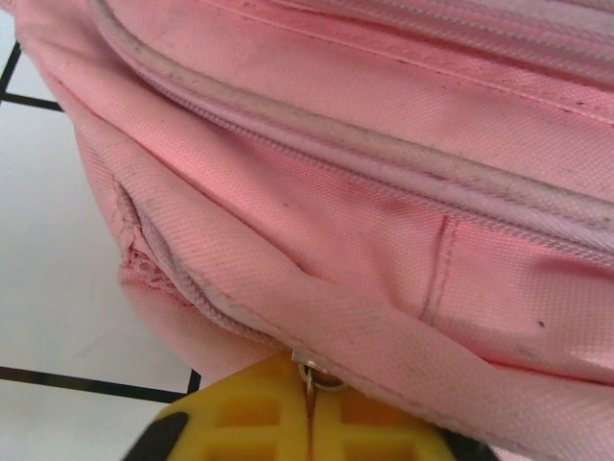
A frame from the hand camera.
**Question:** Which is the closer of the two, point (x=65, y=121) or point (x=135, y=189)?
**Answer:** Point (x=135, y=189), I think.

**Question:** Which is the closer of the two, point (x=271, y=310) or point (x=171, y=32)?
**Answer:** Point (x=271, y=310), I think.

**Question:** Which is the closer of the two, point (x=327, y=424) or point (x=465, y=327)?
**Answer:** Point (x=327, y=424), I think.

